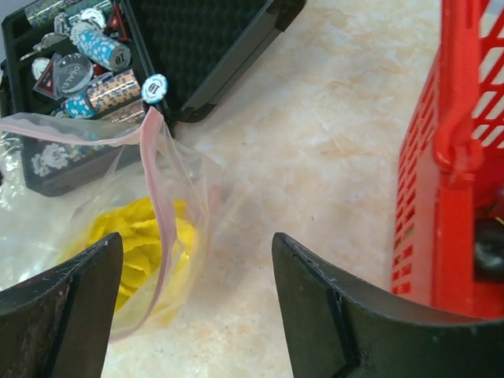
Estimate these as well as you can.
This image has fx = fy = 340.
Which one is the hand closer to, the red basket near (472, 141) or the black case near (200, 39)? The red basket
